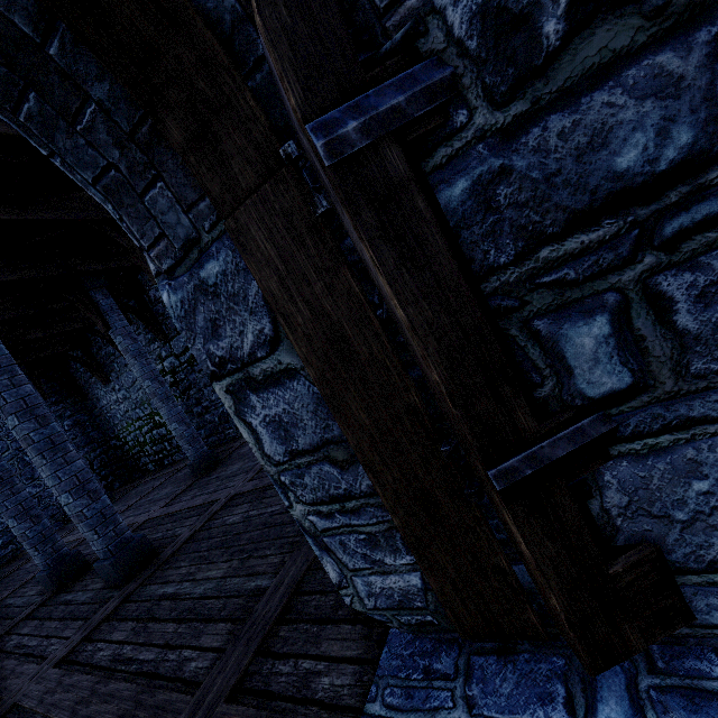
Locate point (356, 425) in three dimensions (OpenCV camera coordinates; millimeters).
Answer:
(-12, 291, 1563)

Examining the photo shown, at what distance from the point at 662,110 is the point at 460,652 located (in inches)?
87.2

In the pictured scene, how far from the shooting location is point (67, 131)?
147 cm

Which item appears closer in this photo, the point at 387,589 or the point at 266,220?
the point at 266,220

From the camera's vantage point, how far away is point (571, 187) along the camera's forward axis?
3.29ft

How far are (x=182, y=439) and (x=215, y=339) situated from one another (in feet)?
27.4

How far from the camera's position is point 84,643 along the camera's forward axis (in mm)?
3879

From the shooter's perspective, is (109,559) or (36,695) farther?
(109,559)

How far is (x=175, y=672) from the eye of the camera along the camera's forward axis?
2705mm

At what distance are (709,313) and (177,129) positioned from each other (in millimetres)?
1846

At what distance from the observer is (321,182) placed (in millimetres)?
1209

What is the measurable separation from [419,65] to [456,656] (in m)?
2.39

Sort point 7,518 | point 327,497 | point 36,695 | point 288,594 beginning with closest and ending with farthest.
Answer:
point 327,497 < point 288,594 < point 36,695 < point 7,518

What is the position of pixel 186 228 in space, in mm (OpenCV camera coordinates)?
(-759, -576, 1582)

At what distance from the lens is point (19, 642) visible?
4863 mm

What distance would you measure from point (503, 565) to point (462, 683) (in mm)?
607

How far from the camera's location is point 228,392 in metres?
1.84

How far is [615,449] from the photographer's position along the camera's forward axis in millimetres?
1189

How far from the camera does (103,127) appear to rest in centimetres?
144

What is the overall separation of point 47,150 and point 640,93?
7.02 ft

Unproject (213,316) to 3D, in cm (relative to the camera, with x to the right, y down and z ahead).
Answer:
(-69, -20, 170)

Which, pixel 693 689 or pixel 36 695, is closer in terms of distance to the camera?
pixel 693 689

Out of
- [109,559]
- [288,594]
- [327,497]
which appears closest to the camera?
[327,497]
